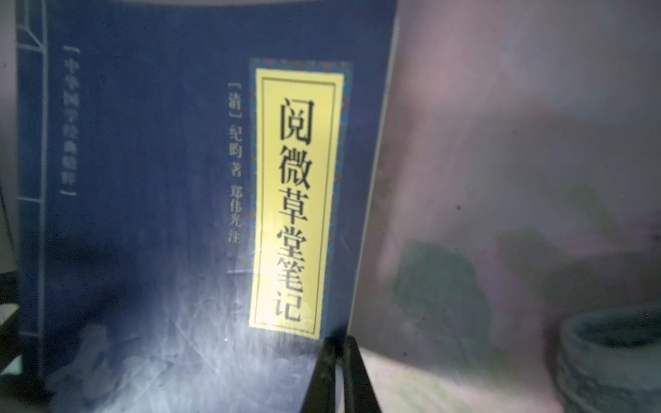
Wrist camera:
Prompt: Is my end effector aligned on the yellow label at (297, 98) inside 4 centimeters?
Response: No.

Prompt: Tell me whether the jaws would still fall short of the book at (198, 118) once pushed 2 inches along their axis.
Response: No.

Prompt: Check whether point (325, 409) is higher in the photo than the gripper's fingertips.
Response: No.

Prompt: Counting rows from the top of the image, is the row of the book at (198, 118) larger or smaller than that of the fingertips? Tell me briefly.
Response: The row number is smaller for the book at (198, 118).

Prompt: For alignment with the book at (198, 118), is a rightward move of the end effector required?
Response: No.

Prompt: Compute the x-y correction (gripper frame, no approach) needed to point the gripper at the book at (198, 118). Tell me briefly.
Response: It's 5.0 centimeters to the left and 7.9 centimeters up.

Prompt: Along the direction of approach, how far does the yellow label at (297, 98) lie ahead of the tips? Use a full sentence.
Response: Looking down the gripper's axis, the fingertips are behind the yellow label at (297, 98) by 1.6 centimeters.

